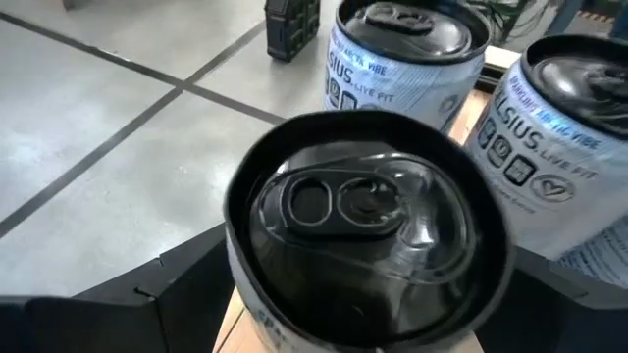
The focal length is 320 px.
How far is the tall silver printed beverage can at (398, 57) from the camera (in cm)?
11.1
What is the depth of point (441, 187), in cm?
7.6
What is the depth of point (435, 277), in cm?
6.7
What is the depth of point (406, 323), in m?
0.064
